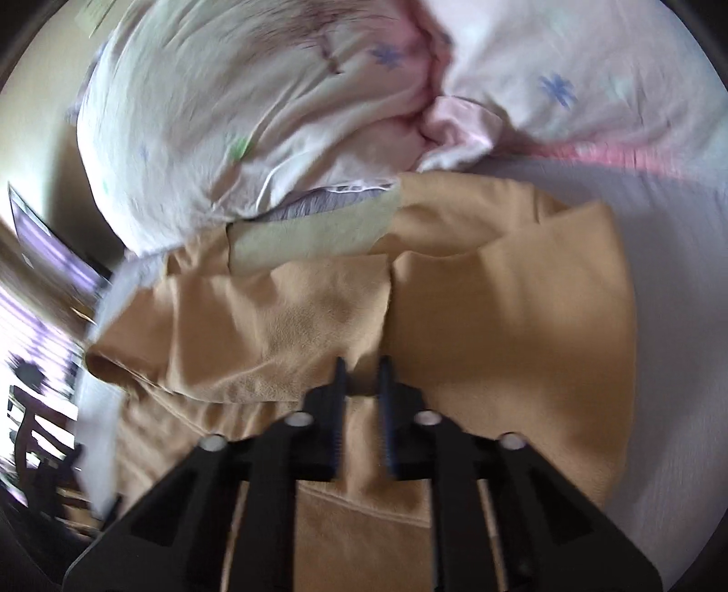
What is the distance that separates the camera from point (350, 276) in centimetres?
14.4

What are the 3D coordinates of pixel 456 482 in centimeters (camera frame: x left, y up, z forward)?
(-2.2, -4.4, 5.3)

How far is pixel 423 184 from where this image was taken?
6.57 inches

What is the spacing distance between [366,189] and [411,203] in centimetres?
4.7

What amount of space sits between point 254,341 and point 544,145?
0.25 meters

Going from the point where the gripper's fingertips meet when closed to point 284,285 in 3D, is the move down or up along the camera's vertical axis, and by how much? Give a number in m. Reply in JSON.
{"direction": "up", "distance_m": 0.044}

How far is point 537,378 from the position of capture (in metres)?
0.10

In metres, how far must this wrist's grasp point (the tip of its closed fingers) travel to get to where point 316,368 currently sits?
0.02

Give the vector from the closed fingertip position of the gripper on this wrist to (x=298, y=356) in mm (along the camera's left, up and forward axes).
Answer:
(34, 7, 8)

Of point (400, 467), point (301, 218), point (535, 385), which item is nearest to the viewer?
point (400, 467)

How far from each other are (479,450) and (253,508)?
0.06 m

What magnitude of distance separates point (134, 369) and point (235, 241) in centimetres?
15.1

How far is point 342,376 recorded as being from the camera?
10.6 centimetres

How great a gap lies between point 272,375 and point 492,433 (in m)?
0.11

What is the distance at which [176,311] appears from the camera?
18.1 cm

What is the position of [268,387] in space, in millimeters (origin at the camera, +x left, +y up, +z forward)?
(50, -47, 135)

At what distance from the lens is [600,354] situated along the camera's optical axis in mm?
89

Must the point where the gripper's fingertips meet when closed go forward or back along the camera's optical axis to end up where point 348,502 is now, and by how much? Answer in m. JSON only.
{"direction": "back", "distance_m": 0.030}

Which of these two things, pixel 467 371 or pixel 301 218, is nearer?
pixel 467 371

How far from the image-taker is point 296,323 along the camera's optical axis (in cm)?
14.4

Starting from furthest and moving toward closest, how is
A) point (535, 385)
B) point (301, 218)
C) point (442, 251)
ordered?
point (301, 218), point (442, 251), point (535, 385)

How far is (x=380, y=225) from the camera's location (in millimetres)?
172

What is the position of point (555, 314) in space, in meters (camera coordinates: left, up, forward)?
(-0.089, -0.007, 0.107)

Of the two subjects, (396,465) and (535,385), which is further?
(535,385)

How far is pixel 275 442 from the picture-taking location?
67 mm

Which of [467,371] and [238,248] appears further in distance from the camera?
[238,248]

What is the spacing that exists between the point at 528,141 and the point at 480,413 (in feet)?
0.62
